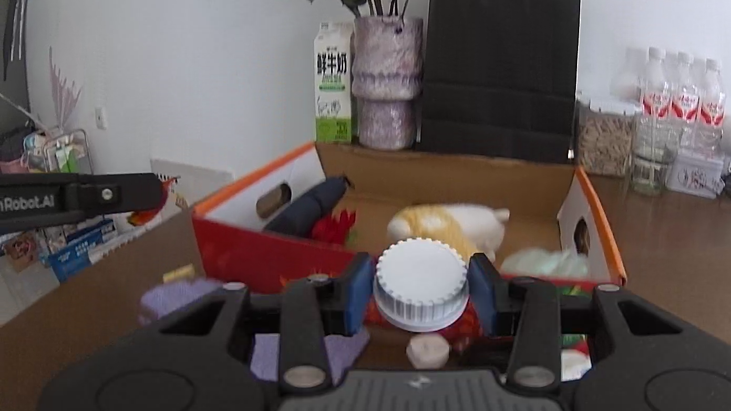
After a quarter turn counterclockwise, is the white plastic bottle seen at column 684, row 90 below or above the white cap seen at column 421, row 277?
Options: above | below
Answer: above
Scanning the image column by column from right to left, which do you reach first, the plush toy seen at column 471, row 229 or the white plastic bottle seen at column 684, row 90?
Options: the plush toy | the white plastic bottle
Answer: the white plastic bottle
